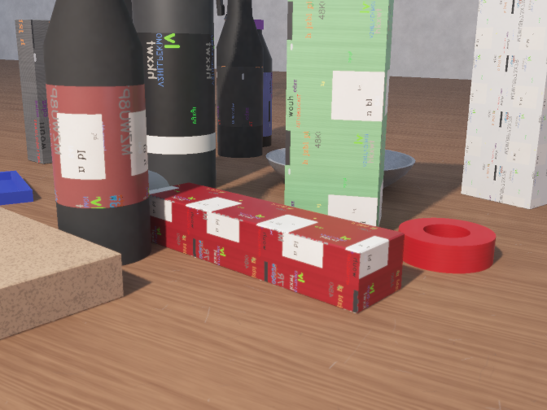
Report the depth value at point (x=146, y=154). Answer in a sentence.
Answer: From the viewpoint of this photo, point (x=146, y=154) is 15.8 inches away.
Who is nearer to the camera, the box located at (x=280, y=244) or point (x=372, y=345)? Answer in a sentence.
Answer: Checking the box located at (x=280, y=244) against point (x=372, y=345), the one with less depth is point (x=372, y=345).
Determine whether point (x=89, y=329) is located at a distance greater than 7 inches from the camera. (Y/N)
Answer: Y
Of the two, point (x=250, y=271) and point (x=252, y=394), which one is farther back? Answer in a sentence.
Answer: Ranking point (x=250, y=271) and point (x=252, y=394) by depth, the farther comes out as point (x=250, y=271).
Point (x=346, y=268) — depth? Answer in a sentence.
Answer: The camera is separated from point (x=346, y=268) by 12.8 inches.
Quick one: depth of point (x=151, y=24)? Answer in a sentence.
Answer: In camera coordinates, point (x=151, y=24) has a depth of 21.3 inches.
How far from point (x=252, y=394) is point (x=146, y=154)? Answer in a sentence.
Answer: A string stretched from point (x=146, y=154) to point (x=252, y=394) would measure 7.9 inches.
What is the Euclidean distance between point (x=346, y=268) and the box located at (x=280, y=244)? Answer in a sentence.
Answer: The actual distance between point (x=346, y=268) and the box located at (x=280, y=244) is close to 1.9 inches.
